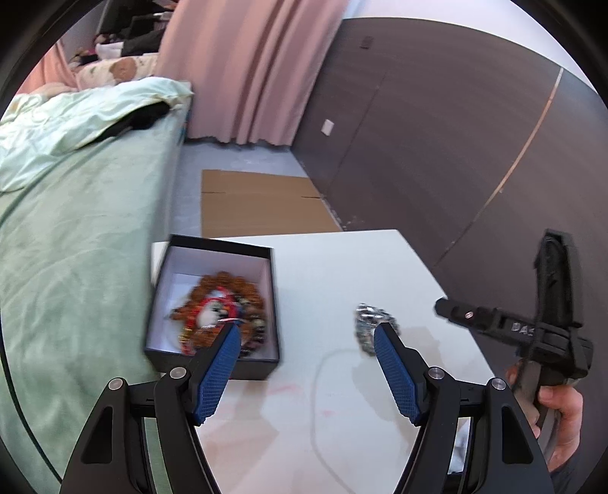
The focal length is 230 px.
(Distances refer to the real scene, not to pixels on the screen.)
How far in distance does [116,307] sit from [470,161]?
893 mm

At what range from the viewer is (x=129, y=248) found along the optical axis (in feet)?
0.749

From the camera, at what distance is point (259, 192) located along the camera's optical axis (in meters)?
1.167

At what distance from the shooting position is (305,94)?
4.214 ft

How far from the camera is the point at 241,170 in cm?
126.4

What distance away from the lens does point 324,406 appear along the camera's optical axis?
0.195 metres

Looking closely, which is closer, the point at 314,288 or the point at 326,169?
the point at 314,288

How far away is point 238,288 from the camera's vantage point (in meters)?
0.227

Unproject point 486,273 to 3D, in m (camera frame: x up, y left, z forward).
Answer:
(-0.028, -0.545, 0.552)

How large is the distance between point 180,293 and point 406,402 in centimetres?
22.4

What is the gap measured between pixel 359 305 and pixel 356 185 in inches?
35.22

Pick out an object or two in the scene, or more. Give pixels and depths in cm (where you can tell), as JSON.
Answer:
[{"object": "bed", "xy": [75, 228]}, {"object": "black box", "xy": [212, 304], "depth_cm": 19.0}]

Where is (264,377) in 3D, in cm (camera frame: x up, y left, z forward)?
(-10.0, 3.7, 18.7)

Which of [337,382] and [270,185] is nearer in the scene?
[337,382]

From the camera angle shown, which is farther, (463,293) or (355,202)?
(355,202)

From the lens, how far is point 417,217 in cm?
78.2

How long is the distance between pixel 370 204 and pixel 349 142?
1.225ft

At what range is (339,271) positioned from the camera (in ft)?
1.067
